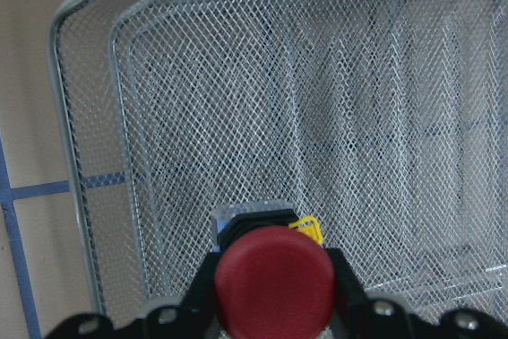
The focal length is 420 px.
(1) The gripper tips — how far from the red-capped button at pixel (274, 280) (centimeters)? Number only.
Solution: 2.7
